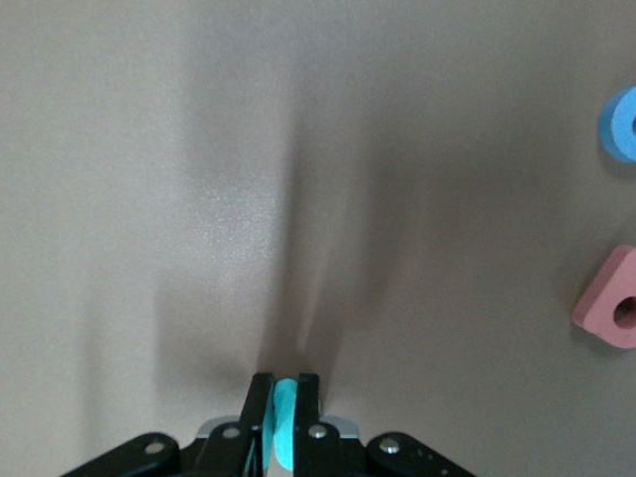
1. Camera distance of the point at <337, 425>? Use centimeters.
15.5 cm
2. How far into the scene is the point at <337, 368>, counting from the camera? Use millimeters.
158 mm
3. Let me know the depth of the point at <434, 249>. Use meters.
0.151 m
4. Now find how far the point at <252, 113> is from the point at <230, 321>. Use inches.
2.9 in
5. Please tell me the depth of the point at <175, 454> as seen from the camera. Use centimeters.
10.9 cm
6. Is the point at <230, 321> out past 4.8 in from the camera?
yep
